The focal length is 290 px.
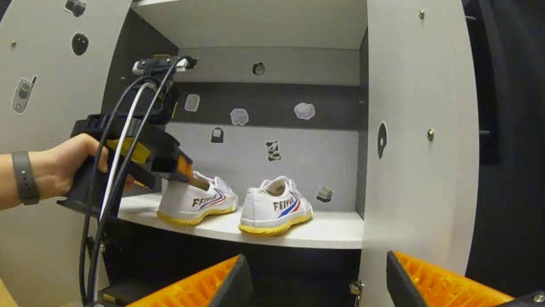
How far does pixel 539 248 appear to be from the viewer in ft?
1.855

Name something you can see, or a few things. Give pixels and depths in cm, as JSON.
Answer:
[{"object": "shelf", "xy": [322, 230], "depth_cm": 47.3}]

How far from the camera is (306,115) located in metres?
0.680

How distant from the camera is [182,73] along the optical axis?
0.732m

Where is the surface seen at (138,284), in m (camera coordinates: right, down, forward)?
(-0.283, 0.308, 0.485)

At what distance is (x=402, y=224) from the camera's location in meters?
0.214

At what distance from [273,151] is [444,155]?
0.554m

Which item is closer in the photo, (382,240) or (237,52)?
(382,240)

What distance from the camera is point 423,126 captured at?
0.585ft

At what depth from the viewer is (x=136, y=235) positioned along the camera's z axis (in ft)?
1.942

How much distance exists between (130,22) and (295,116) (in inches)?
18.13

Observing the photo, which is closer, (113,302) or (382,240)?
(382,240)

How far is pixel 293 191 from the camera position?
0.497 meters

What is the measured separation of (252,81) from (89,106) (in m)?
0.408

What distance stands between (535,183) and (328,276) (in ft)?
2.453

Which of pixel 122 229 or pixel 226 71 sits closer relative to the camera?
pixel 122 229

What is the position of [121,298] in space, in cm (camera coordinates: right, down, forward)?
(-29.1, 31.0, 41.1)

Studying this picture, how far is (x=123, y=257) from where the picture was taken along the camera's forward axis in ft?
1.747
